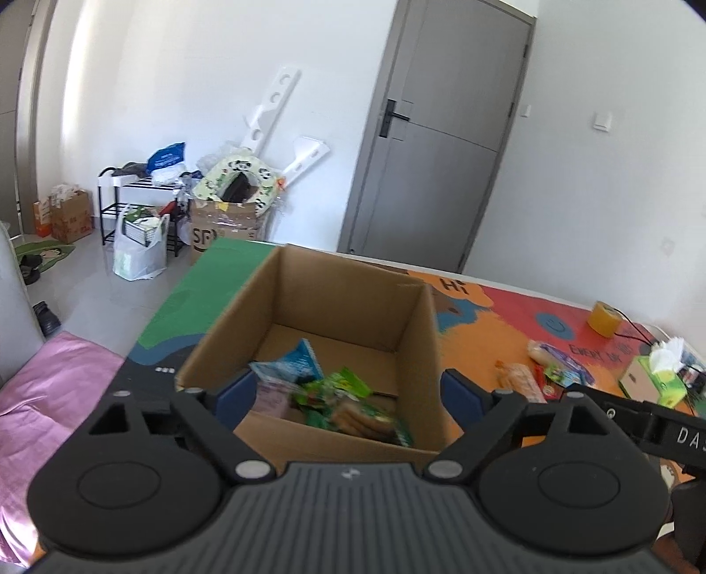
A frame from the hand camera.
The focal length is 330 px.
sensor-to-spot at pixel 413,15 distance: 134 cm.
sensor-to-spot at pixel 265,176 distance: 152 cm.
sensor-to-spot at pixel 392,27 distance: 138 cm.
